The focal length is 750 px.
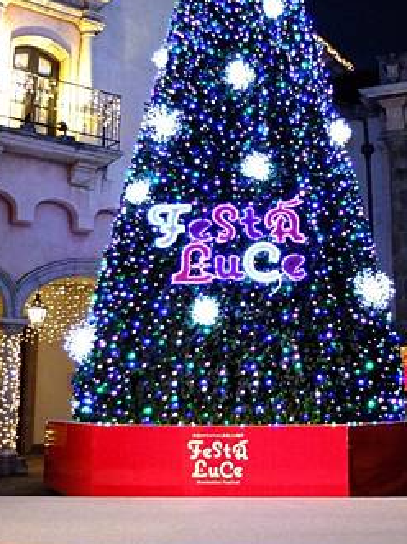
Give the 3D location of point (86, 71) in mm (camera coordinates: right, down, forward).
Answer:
(-2093, -3579, 13248)

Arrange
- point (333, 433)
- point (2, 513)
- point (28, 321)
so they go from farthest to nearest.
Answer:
point (28, 321)
point (333, 433)
point (2, 513)

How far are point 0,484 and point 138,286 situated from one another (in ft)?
13.7

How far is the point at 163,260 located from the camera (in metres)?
8.12

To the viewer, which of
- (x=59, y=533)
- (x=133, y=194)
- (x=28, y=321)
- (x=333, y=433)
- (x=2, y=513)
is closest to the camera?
(x=59, y=533)

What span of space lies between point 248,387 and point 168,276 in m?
1.47

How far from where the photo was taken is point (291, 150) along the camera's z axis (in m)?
8.19

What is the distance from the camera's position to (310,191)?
8.09 meters

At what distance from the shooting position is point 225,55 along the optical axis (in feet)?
27.7

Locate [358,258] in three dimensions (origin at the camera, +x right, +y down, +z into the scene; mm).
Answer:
(1705, -145, 8122)

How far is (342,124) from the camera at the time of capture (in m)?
8.63

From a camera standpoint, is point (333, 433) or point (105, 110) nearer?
point (333, 433)

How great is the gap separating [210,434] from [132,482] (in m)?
0.92

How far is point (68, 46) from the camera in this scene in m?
13.2

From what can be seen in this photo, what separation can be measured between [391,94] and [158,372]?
461 inches

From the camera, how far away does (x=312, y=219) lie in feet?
26.2

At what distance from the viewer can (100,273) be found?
27.7 feet

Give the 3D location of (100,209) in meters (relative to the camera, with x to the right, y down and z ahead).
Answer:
(-1.79, -1.10, 13.17)

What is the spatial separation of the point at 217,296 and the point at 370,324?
1674mm

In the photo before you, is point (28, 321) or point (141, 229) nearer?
point (141, 229)

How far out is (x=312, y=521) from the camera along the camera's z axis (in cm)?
476

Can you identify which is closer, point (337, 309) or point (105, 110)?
point (337, 309)

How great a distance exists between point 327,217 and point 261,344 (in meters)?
1.60
